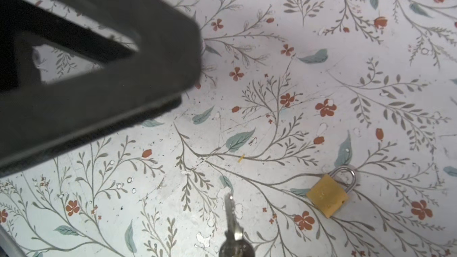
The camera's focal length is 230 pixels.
Can you tell how far the brass padlock near (326, 193) is from the camera (inches)? Answer in JSON. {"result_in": 7}
